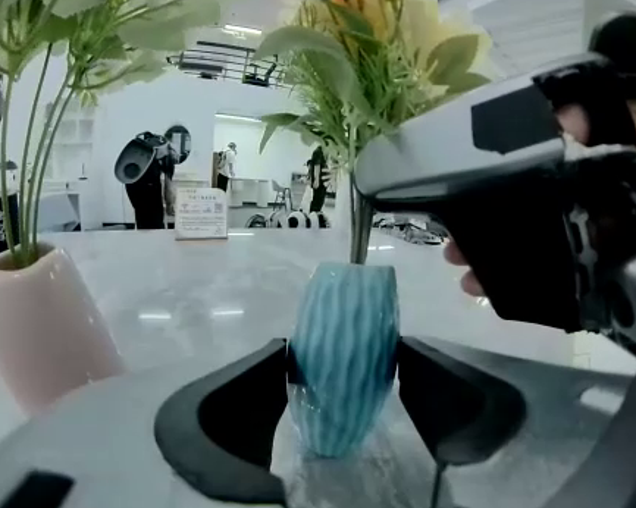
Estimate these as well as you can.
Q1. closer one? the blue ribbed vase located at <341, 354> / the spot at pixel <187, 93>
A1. blue ribbed vase located at <341, 354>

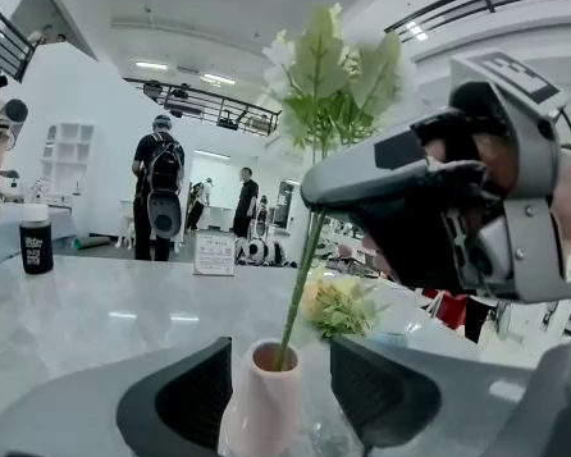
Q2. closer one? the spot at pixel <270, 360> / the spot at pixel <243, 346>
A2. spot at pixel <270, 360>

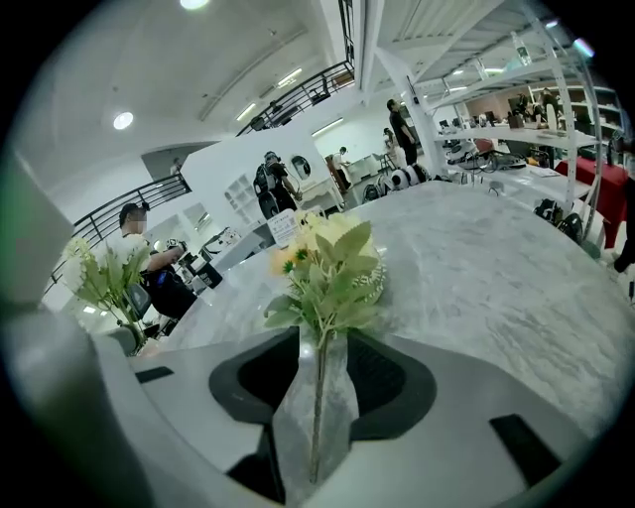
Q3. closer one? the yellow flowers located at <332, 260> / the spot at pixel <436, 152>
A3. yellow flowers located at <332, 260>

